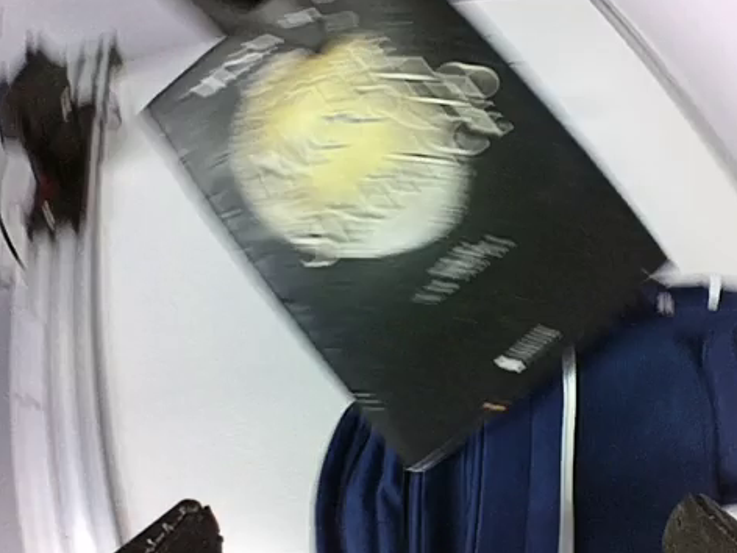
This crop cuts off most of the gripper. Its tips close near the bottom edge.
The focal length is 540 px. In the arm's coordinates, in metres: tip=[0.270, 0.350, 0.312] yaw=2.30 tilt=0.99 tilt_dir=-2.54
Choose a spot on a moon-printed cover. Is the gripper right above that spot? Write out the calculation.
Moon-printed cover: at (439, 236)
Going straight down, the gripper lands at: (382, 536)
Offset right in the image ≈ 0.009 m
Offset up in the image ≈ 0.113 m
Image right, in the arm's axes = (cos(yaw), sin(yaw)) = (cos(2.30), sin(2.30)) = (-0.666, 0.746)
Image up, in the arm's axes = (-sin(yaw), cos(yaw)) = (-0.746, -0.666)
Move = offset right * image right + offset up * image up = 0.009 * (-0.666, 0.746) + 0.113 * (-0.746, -0.666) = (-0.090, -0.069) m
New position = tip + move = (0.270, 0.350) + (-0.090, -0.069) = (0.180, 0.281) m
Length of the move = sqrt((-0.090)^2 + (-0.069)^2) = 0.113 m
Lined up (within 0.02 m)? 0.113 >= 0.02, so no
